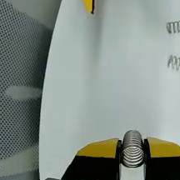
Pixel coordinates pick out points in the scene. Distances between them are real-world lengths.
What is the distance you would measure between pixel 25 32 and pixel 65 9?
72mm

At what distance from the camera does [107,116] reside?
0.22 m

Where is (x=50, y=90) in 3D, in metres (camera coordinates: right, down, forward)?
(-0.054, 0.002, 0.239)

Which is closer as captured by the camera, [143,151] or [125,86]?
[143,151]

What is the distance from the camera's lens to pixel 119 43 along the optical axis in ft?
0.74

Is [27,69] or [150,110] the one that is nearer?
[150,110]

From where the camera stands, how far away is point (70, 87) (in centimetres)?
23.3

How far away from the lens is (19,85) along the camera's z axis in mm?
246

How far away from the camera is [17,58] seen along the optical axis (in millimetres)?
237

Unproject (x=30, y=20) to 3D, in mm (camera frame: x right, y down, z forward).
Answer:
(-94, -99, 242)

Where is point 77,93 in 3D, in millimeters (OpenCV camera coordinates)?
(-16, 5, 230)

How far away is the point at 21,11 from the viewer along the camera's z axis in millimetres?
226

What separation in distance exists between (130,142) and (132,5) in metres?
0.20

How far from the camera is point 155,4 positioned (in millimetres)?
222

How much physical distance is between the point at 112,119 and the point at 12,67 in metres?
0.15

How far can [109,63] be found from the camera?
8.89 inches

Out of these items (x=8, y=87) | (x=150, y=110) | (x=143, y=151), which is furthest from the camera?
(x=8, y=87)

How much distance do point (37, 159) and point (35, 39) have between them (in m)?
0.19

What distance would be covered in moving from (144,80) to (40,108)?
164mm

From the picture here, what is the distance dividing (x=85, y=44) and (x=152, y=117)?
131 millimetres

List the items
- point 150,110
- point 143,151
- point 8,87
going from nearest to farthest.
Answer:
point 143,151, point 150,110, point 8,87

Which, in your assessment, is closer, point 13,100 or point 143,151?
point 143,151

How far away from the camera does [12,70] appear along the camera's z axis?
0.771ft
